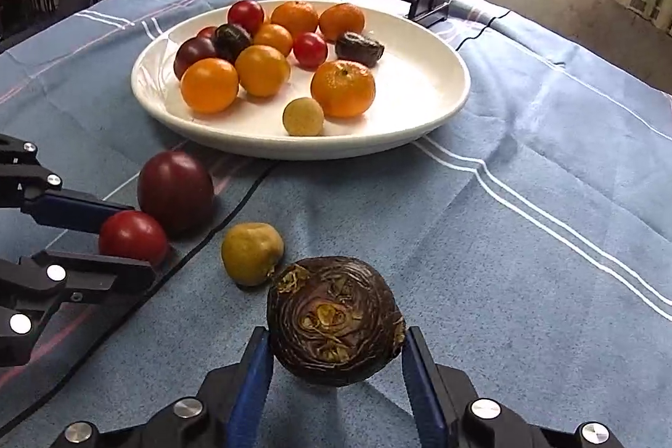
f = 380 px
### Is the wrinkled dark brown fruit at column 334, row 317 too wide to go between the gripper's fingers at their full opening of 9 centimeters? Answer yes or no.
No

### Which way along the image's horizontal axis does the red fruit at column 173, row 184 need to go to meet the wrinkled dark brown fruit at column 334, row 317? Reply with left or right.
right

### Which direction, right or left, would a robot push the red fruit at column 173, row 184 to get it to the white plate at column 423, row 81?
right

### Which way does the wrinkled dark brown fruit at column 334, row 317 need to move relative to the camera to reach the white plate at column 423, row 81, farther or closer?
farther

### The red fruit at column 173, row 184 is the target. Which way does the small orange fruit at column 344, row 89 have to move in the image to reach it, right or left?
left

